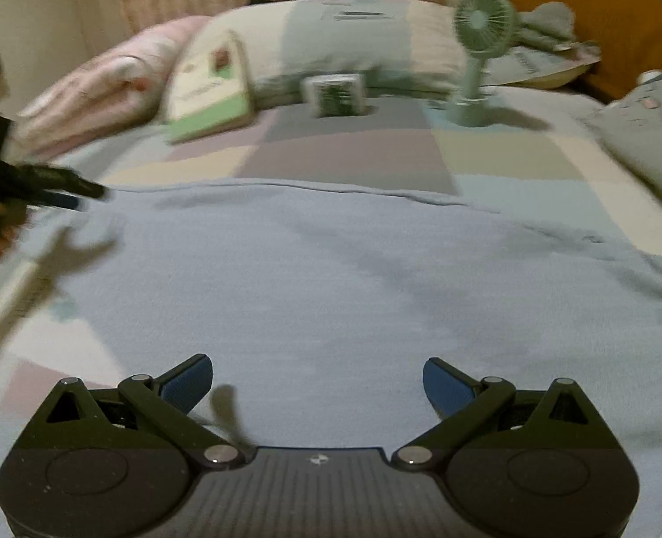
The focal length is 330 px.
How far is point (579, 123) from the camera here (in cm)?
40.8

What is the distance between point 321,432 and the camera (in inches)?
5.52

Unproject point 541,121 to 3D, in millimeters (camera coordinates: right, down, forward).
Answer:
(337, -238, 407)

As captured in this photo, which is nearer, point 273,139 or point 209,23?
point 273,139

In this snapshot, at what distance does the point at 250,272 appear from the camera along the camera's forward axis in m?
0.238

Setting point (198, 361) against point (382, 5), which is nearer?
point (198, 361)

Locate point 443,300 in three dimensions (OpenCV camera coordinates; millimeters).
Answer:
(69, 19, 193)

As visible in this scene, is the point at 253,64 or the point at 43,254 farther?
the point at 253,64

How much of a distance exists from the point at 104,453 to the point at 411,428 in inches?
4.99

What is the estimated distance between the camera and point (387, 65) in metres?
0.474

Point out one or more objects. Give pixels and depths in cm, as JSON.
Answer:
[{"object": "patchwork bedspread", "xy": [352, 152], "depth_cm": 36.6}, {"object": "pink quilt", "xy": [105, 85], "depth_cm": 64.3}, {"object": "green-edged packet", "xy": [209, 98], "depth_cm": 52.1}, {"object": "long pillow", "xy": [330, 37], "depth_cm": 49.0}, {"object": "small patterned box", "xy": [337, 95], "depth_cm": 43.7}, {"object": "green fan", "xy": [480, 54], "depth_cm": 33.8}]

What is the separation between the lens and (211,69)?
537mm

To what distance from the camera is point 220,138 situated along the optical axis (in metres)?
0.489

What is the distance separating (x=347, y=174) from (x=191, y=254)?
0.171 metres

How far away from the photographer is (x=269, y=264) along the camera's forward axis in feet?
0.794

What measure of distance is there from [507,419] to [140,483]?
9.3 centimetres

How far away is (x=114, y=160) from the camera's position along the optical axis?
21.93 inches

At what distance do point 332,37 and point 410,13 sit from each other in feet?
0.562
